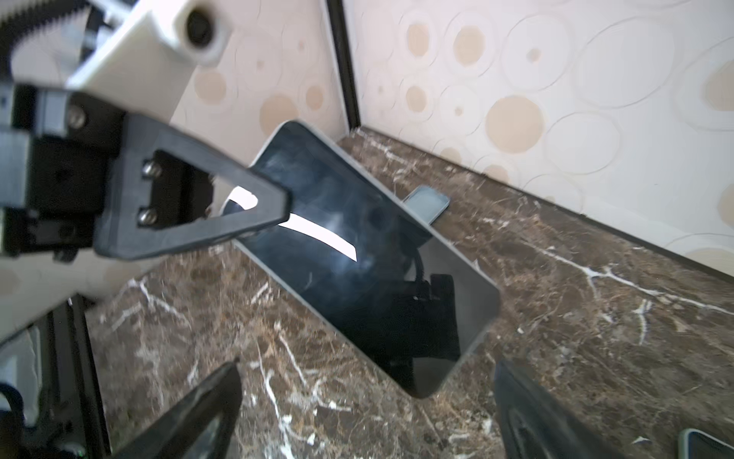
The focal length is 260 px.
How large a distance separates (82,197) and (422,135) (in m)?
0.63

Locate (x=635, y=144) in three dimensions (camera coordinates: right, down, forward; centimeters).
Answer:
(39.7, -11.6, 37.9)

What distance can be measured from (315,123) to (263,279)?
44.0cm

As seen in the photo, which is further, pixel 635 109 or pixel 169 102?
pixel 635 109

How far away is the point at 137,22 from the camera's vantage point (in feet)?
0.41

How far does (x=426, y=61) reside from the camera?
1.755 feet

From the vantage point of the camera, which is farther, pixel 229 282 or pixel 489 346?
pixel 229 282

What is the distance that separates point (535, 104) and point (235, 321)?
1.989ft

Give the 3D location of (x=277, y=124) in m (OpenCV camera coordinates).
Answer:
(-0.221, -0.238, 0.633)

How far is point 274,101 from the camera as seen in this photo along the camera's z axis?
603mm

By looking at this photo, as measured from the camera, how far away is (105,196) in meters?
0.12

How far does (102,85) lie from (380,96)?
2.063 feet

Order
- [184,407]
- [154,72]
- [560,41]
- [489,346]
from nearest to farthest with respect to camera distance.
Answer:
[184,407]
[154,72]
[489,346]
[560,41]

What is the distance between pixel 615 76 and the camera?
0.35m

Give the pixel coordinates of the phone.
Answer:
[357, 257]

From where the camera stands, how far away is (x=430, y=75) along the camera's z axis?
0.55 meters

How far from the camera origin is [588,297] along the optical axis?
0.36 m

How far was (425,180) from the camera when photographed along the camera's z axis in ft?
1.85
